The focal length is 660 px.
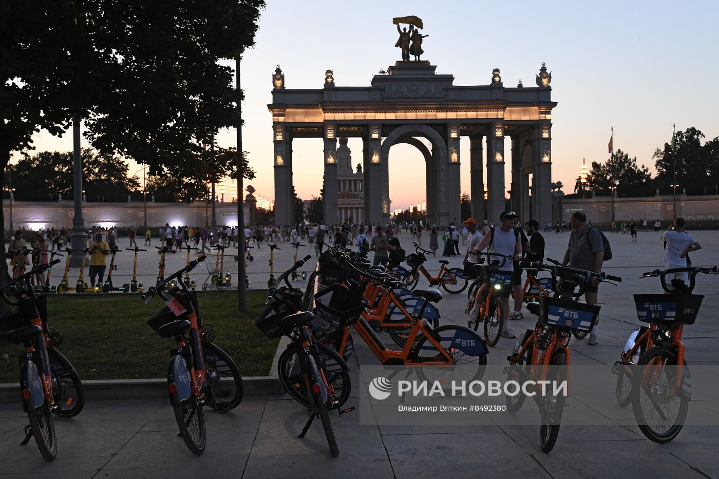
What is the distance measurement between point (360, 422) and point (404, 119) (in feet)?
235

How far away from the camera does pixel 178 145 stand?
10195 mm

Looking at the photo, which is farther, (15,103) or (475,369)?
(15,103)

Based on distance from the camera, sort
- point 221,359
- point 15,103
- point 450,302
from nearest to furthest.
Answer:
point 221,359 < point 15,103 < point 450,302

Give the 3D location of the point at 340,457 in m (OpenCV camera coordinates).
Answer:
(-0.15, 1.67, 5.07)

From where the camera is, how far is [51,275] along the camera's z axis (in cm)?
2481

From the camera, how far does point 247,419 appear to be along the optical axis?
241 inches

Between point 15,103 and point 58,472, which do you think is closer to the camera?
point 58,472

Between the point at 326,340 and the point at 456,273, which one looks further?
the point at 456,273

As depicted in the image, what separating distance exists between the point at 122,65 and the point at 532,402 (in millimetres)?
7144

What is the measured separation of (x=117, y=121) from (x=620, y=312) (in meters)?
9.32

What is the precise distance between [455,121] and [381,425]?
7227 centimetres

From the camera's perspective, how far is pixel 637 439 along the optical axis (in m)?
5.32

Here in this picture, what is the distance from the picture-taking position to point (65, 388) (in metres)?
6.15

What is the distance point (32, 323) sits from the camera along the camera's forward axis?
18.3 feet

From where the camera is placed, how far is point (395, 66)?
78312mm

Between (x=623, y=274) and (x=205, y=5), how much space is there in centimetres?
1558

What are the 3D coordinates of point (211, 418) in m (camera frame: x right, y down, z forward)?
(-1.37, 1.66, 6.16)

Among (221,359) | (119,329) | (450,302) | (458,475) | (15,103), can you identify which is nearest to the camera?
(458,475)

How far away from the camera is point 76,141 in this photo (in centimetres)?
2328

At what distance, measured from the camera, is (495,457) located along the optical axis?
500cm

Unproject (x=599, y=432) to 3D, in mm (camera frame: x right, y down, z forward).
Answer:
(1992, 1598, 5500)

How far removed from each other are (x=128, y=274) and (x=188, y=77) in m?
15.0
